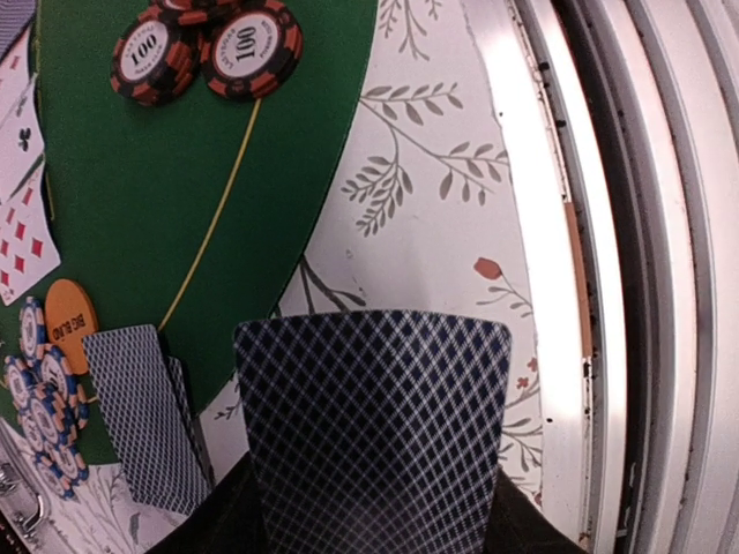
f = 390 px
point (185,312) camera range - 14.0 cm.
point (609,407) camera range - 11.4 cm.
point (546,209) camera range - 11.6 cm.
